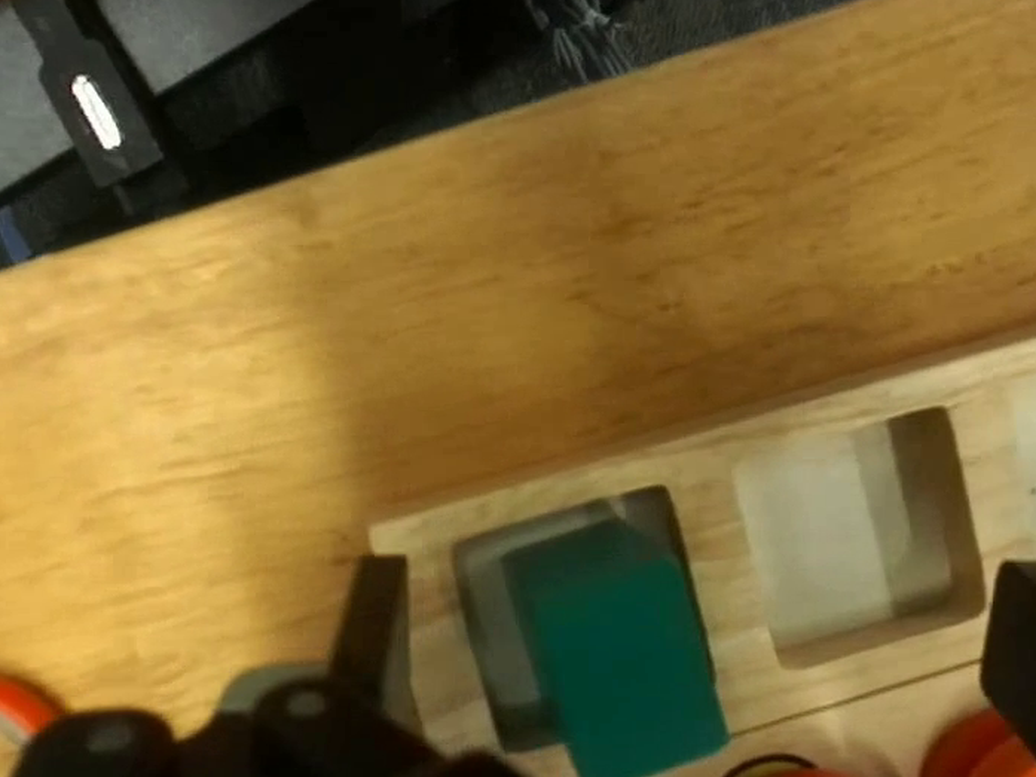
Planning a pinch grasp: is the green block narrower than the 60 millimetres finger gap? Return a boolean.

true

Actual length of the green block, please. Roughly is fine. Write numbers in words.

forty millimetres

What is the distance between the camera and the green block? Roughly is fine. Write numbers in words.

one hundred sixty-two millimetres

